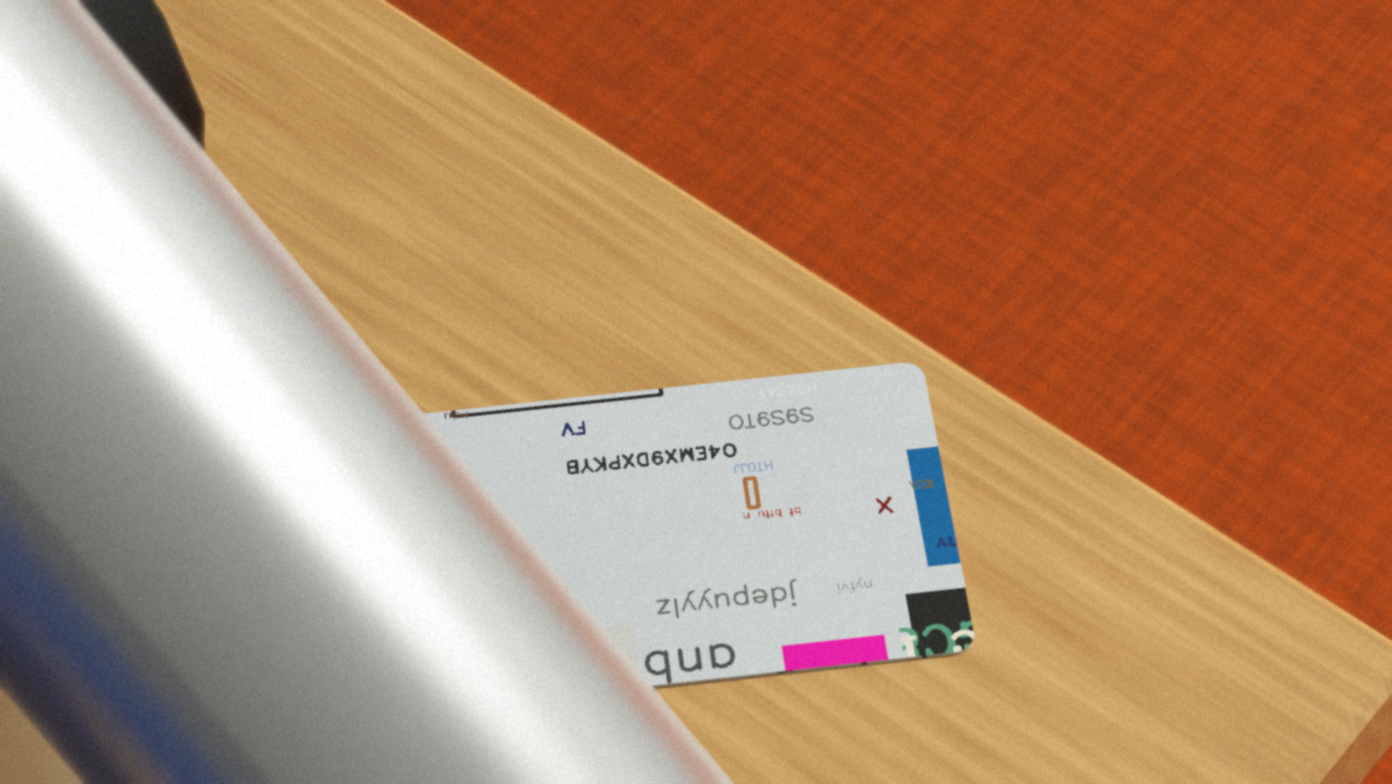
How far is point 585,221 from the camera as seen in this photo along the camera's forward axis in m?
0.533

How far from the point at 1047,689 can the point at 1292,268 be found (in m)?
1.153

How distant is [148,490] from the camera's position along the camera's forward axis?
0.259 metres

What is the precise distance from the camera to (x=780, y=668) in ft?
1.582

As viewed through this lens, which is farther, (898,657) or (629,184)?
(629,184)

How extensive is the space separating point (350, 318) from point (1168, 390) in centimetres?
107.6

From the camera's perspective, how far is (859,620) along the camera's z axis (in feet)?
1.597

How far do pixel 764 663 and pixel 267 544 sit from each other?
229 mm

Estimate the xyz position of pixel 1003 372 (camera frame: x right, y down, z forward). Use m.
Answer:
(0.151, -0.009, 1.568)

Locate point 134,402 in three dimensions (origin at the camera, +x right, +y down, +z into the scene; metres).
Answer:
(-0.045, 0.001, 0.259)

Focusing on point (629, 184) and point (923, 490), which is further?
point (629, 184)

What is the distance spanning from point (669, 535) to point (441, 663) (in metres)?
0.233

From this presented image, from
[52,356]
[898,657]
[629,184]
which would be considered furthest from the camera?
[629,184]

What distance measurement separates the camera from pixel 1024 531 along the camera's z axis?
0.496 metres

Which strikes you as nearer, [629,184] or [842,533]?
[842,533]

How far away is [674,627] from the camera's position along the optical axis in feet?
1.596

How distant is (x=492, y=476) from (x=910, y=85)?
3.916 feet

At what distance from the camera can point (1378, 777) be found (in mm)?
1436

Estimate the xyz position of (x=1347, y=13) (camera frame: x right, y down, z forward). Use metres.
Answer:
(0.345, -0.200, 1.698)

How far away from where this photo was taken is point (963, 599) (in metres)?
0.488

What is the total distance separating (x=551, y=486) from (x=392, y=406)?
22.7 cm

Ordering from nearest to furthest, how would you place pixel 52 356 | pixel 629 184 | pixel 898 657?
pixel 52 356, pixel 898 657, pixel 629 184

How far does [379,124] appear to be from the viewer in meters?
0.546
